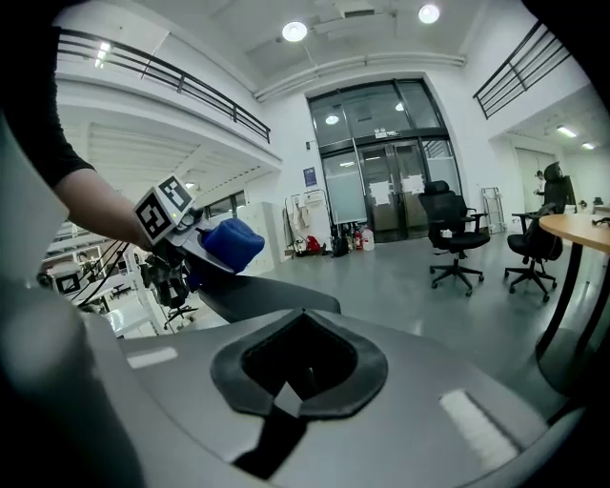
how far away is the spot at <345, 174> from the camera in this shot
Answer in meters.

3.274 meters.

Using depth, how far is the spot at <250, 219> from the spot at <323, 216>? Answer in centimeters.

192.7 centimeters.

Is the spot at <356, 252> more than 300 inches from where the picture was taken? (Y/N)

N.

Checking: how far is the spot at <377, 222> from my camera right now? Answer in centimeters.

322.1 centimeters.

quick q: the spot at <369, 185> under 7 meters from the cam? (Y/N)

Y.

